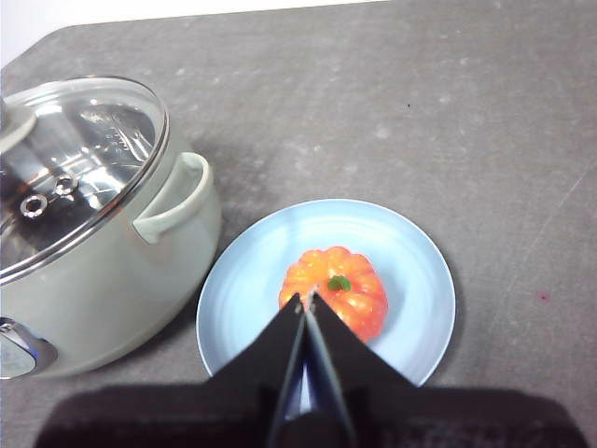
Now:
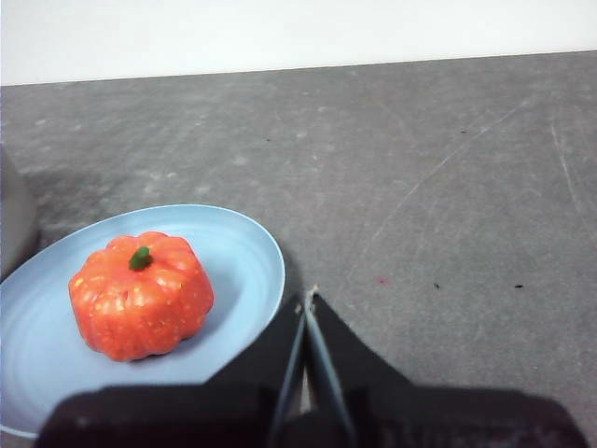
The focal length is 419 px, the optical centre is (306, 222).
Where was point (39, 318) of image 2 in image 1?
[239, 301]
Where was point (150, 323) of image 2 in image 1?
hidden
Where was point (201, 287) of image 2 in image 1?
[383, 304]
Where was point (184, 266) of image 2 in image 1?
[370, 288]
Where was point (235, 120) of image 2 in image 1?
[370, 76]
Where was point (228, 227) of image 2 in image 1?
[387, 224]
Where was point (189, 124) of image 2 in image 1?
[323, 80]
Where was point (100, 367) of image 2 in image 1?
hidden
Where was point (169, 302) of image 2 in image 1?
[363, 323]
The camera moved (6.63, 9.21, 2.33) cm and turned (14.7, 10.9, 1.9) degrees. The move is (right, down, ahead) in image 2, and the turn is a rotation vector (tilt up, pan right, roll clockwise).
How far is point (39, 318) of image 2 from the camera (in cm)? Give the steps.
Same point in image 1: (239, 301)
Lens distortion: small
With the camera's turn undone = (239, 301) rotated by (-14.7, -10.9, -1.9) degrees = (148, 433)
Shift in y = 433 − 318 = 115 px
Pixels from centre = 433 − 222 = 211 px
Depth = (focal length × move down − pixels from centre × move ahead) / shift = (419 × 9.21 − 211 × 2.33) / 115 = (3858.99 − 491.63) / 115 = 3367.36 / 115 = 29.3 cm
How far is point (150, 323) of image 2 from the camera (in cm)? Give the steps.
Same point in image 1: hidden, so can't triangulate
Depth by eye ≈ 23.0 cm
